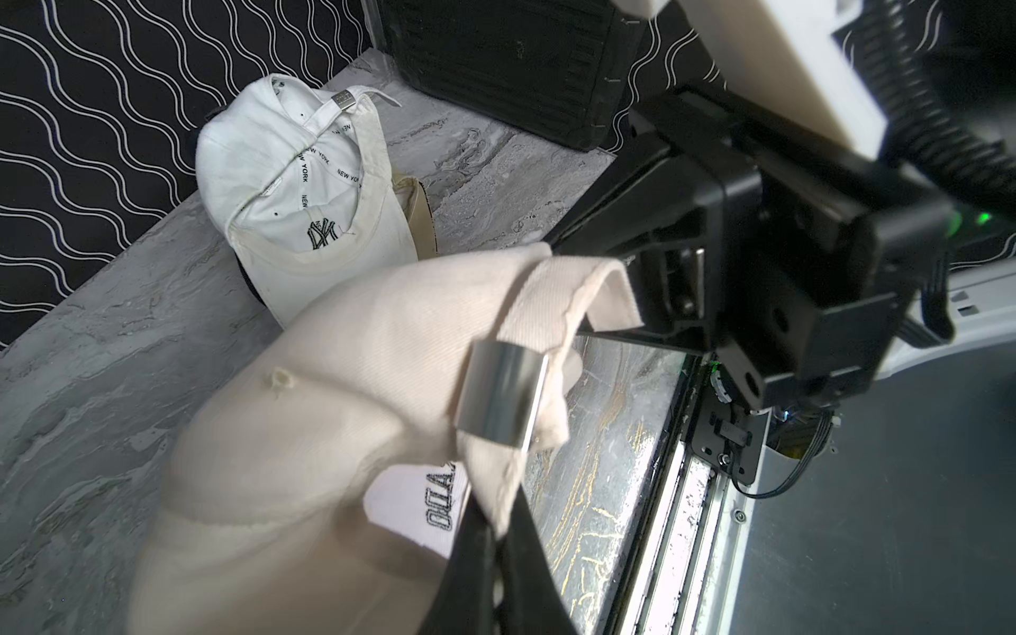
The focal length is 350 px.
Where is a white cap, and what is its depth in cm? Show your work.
Location: (294, 168)
Edges: (219, 230), (385, 145)
Apparent size = √((385 − 219)² + (230 − 145)²) = 186 px
True size ≈ 18.3 cm
Depth = focal length × true size ÷ apparent size = 350 × 18.3 ÷ 186 = 34.4 cm
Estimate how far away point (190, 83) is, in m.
0.482
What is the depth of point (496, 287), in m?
0.104
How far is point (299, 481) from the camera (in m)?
0.114
